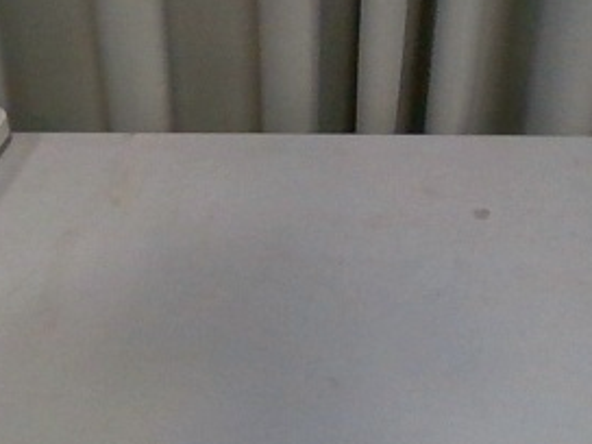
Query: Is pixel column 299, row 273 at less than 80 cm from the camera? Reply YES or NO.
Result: YES.
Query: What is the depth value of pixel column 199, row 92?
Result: Close to 57.9 cm.
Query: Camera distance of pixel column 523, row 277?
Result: I'd estimate 41.1 cm.
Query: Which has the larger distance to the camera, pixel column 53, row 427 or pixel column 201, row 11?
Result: pixel column 201, row 11
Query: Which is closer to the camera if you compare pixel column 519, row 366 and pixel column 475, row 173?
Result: Pixel column 519, row 366 is nearer.
